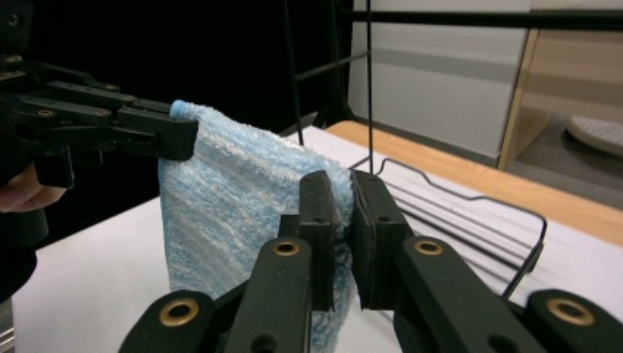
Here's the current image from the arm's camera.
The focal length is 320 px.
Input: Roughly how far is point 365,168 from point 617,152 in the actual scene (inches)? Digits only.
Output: 59.6
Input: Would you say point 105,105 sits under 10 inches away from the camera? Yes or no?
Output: yes
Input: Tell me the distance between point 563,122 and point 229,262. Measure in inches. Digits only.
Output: 85.8
